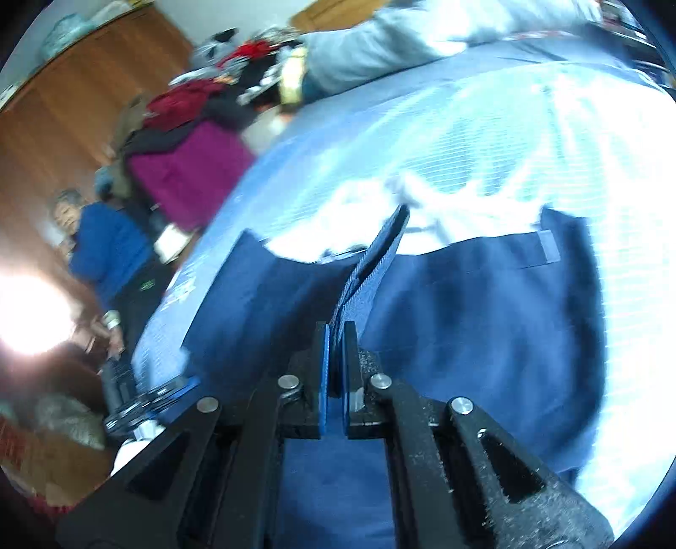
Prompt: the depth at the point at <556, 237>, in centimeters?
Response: 17.3

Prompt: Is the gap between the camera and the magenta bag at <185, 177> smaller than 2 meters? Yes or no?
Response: Yes

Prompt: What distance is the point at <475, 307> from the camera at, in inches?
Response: 7.2

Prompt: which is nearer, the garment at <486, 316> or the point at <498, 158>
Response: garment at <486, 316>

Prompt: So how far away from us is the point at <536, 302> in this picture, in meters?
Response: 0.160

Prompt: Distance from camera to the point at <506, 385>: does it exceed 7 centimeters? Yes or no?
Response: Yes

